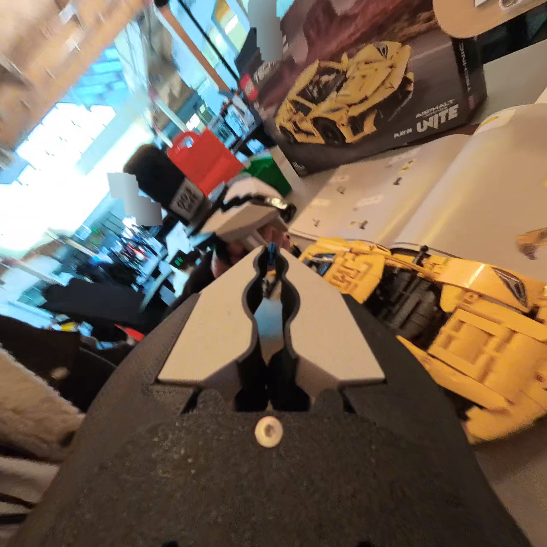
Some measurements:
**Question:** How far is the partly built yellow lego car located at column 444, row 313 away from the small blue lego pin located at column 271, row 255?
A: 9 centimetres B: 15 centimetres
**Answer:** B

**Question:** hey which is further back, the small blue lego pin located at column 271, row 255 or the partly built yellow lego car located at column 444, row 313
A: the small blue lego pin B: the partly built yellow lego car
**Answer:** B

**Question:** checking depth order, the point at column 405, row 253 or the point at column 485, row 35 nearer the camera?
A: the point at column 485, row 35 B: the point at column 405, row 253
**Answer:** B

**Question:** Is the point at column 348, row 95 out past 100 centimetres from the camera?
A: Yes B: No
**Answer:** B

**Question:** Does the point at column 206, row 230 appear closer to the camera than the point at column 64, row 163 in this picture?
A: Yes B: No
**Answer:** A

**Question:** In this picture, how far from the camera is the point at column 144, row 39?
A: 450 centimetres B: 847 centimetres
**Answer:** A

